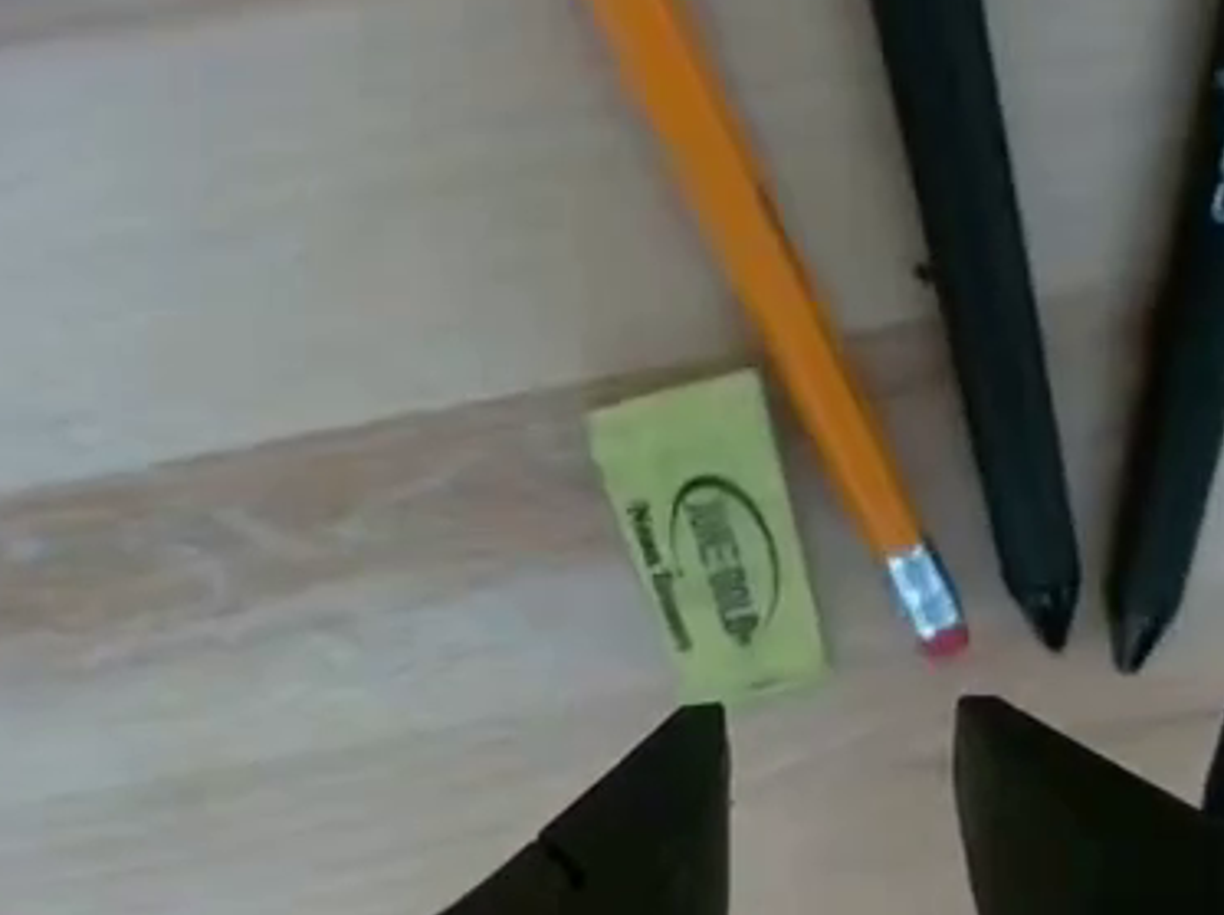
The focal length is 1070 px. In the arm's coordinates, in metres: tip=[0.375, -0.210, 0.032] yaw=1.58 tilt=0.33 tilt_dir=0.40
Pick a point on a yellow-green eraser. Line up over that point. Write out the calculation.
Yellow-green eraser: pixel (707, 539)
Going straight down, the gripper lands at: (792, 590)
Error right in the picture ≈ -0.010 m
Error up in the picture ≈ 0.008 m
Picture right, in the arm's axes = (cos(yaw), sin(yaw)) = (cos(1.58), sin(1.58)) = (-0.009, 1.000)
Picture up, in the arm's axes = (-sin(yaw), cos(yaw)) = (-1.000, -0.009)
Move = error right × picture right + error up × picture up = -0.010 × (-0.009, 1.000) + 0.008 × (-1.000, -0.009) = (-0.008, -0.010) m
New position = tip + move = (0.375, -0.210) + (-0.008, -0.010) = (0.367, -0.220) m
Distance to move = √((-0.008)² + (-0.010)²) = 0.013 m
Lined up before the move (within 0.02 m)? 0.013 < 0.02, so yes
